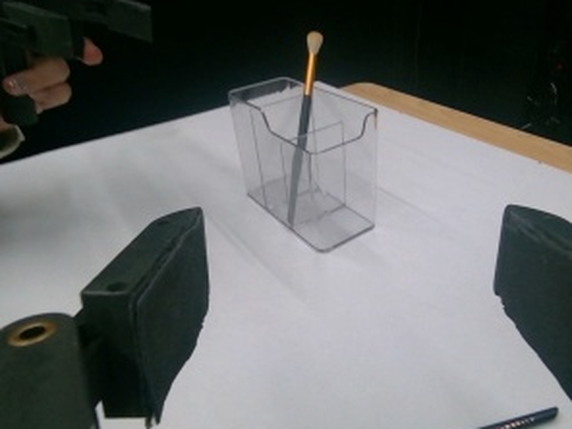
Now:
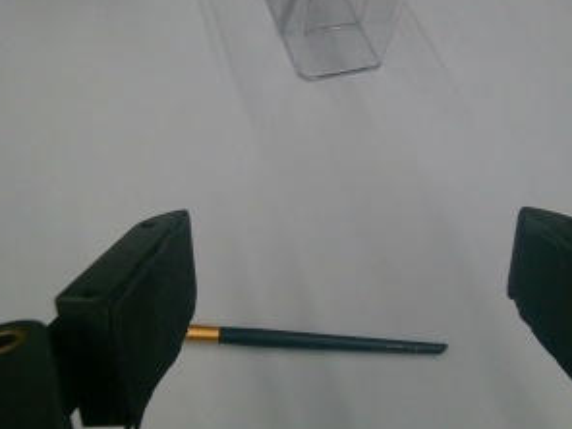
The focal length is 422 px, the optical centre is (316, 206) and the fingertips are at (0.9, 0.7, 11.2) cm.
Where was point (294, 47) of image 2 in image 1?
[304, 233]
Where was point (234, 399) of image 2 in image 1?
out of view
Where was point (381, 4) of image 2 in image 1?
[357, 188]
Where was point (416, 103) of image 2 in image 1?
[415, 240]
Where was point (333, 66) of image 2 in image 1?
[339, 236]
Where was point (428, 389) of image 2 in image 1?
out of view
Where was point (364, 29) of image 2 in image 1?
[351, 207]
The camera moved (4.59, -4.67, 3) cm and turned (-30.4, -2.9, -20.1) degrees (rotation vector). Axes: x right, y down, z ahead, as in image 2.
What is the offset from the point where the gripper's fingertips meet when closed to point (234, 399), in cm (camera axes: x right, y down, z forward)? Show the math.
In image 1: out of view, so can't triangulate
Estimated depth: about 18.4 cm
Right of the camera = (x - centre x) * depth / focal length = (234 - 316) * 18.4 / 422 = -3.6 cm
Down from the camera = (y - centre y) * depth / focal length = (399 - 206) * 18.4 / 422 = 8.4 cm
From the fingertips = (right, down, depth) - fingertips = (-3.6, 8.4, 18.4) - (0.9, 0.7, 11.2) = (-4.5, 7.7, 7.2) cm
Would closing now pinch that exact spot? no
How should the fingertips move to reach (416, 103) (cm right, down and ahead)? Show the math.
In image 1: (415, 240)
Lens distortion: small
With the camera's turn undone = (415, 240) rotated by (30.4, 2.9, 20.1) degrees = (469, 48)
Shift in y = 48 - 103 = -55 px
Pixels from centre = 48 - 206 = -158 px
Depth = (focal length * move down - pixels from centre * move ahead) / shift = (422 * (-4.67) - (-158) * 3) / (-55) = (-1970.74 - (-474)) / (-55) = -1496.74 / (-55) = 27.2 cm
Right of the camera = (x - centre x) * depth / focal length = (416 - 316) * 27.2 / 422 = 6.4 cm
Down from the camera = (y - centre y) * depth / focal length = (103 - 206) * 27.2 / 422 = -6.6 cm
From the fingertips = (right, down, depth) - fingertips = (6.4, -6.6, 27.2) - (0.9, 0.7, 11.2) = (5.5, -7.3, 16.0) cm
Would closing now pinch that exact spot? no
